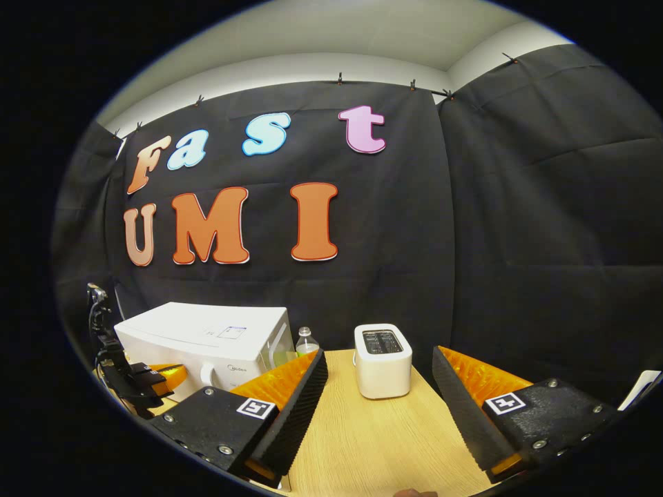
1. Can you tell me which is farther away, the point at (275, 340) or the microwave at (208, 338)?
the point at (275, 340)
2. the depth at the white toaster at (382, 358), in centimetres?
40.7 centimetres
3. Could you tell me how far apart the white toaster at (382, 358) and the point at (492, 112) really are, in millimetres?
1079 millimetres
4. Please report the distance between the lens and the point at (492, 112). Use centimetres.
56.1 centimetres
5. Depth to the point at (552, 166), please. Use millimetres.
375 millimetres
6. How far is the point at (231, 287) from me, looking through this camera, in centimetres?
78.0 centimetres
